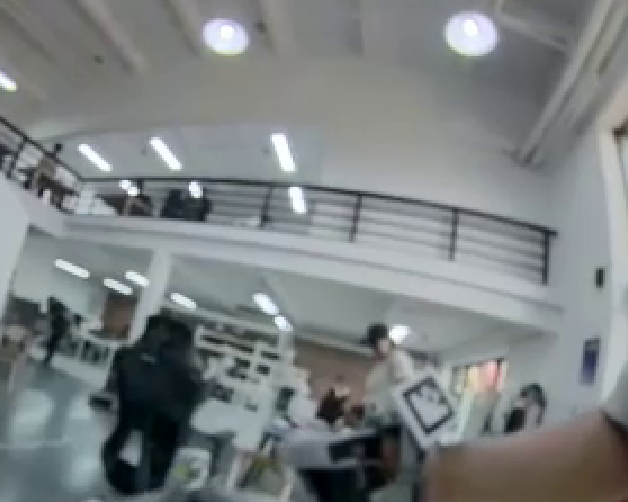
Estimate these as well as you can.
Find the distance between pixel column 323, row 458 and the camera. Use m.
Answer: 0.292 meters
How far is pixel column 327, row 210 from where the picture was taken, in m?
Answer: 4.664 meters
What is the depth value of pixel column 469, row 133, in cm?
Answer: 496.3 centimeters
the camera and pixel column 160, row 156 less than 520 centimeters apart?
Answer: No
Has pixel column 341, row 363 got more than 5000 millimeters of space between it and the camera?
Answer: Yes
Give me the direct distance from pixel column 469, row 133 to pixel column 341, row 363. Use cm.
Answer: 534.7 centimeters
